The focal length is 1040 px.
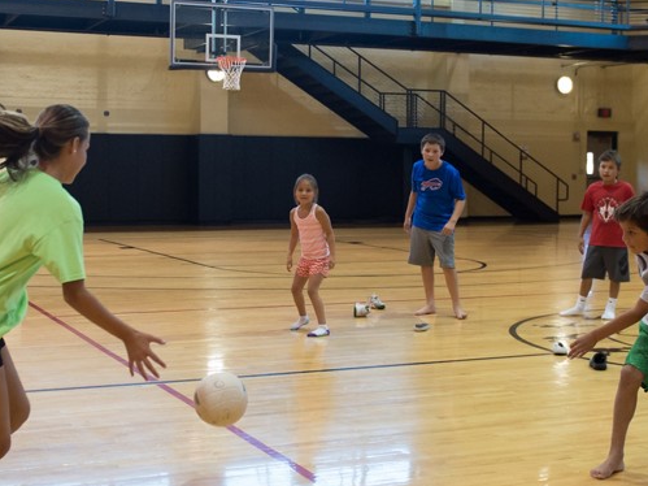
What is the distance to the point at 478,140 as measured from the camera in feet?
84.2

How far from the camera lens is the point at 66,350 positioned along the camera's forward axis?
791 cm

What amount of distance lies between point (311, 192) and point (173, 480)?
443 cm

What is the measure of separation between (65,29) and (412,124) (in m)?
8.70

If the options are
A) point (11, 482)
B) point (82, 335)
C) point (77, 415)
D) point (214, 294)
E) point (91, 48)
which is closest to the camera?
point (11, 482)

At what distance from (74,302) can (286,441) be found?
90.1 inches

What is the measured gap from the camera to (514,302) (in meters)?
11.0

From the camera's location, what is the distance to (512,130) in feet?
85.7

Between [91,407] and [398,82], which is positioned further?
[398,82]

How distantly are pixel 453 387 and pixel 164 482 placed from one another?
2.56 m

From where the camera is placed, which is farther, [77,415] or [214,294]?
[214,294]

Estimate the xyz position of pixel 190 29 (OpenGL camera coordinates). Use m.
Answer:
(-2.66, 4.24, -20.44)

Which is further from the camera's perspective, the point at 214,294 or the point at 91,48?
the point at 91,48

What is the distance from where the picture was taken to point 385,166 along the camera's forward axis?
82.5 feet

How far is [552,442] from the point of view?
5.38 meters

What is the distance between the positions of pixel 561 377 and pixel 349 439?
2.23 metres

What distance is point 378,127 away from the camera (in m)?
23.2

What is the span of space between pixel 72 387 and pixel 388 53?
19.5 metres

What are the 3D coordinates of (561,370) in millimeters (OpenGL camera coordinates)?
(1633, -877, -7284)

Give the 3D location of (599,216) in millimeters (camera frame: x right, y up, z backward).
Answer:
(2484, 247, -9519)

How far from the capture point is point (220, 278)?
13.0 m

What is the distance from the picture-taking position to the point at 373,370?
23.8 ft

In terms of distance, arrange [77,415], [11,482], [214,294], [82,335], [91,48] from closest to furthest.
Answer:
[11,482]
[77,415]
[82,335]
[214,294]
[91,48]
